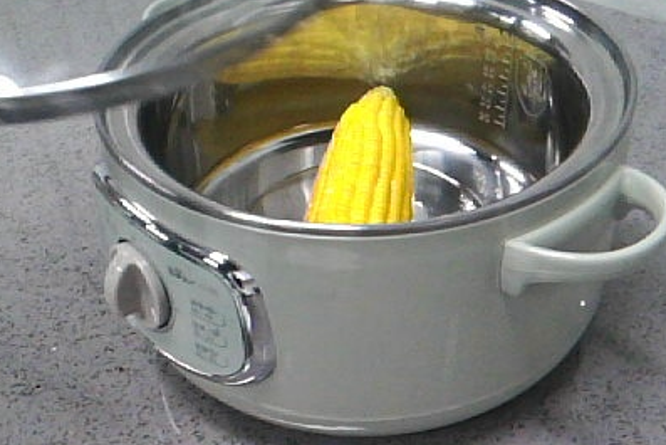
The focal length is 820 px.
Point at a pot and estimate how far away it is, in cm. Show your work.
Location: (371, 336)
Edges: (151, 343), (633, 74)
Size in pixels = sqrt((633 - 151)^2 + (343 - 74)^2) = 552 px
Physical size: about 23.9 cm
Depth = focal length * physical size / size in pixels = 820 * 23.9 / 552 = 35.5 cm
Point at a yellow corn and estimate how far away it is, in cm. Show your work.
Location: (361, 160)
Edges: (324, 155), (413, 155)
Size in pixels = 413 - 324 = 89 px
Physical size: about 4.5 cm
Depth = focal length * physical size / size in pixels = 820 * 4.5 / 89 = 41.5 cm
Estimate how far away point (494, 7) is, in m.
0.429
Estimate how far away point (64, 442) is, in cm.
40.6
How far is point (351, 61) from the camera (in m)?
0.471
